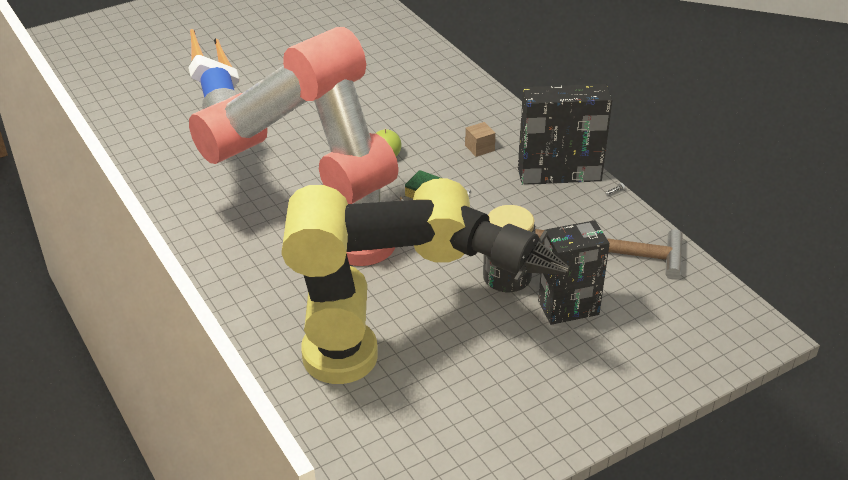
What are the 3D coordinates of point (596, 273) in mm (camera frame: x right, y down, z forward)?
(288, 56, 1826)

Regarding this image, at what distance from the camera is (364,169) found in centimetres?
187.6

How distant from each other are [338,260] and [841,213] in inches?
86.15

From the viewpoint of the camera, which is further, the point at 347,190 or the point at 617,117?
the point at 617,117

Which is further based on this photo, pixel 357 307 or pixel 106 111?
pixel 106 111

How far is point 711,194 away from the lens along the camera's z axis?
11.067 ft

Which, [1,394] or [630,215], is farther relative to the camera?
[1,394]

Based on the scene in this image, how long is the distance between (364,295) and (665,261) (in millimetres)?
596

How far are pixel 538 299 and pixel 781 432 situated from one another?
106.5 centimetres

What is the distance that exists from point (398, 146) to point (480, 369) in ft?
1.95

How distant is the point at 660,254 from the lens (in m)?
1.99

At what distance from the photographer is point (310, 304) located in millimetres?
1709

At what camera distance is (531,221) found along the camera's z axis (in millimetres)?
1873

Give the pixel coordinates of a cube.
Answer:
[480, 139]

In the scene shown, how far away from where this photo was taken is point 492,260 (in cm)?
172.6

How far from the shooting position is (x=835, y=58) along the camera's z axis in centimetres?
397.9

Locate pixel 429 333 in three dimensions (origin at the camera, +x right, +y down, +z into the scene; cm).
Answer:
(0.9, 15.9, 186.2)

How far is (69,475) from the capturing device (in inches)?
101.07
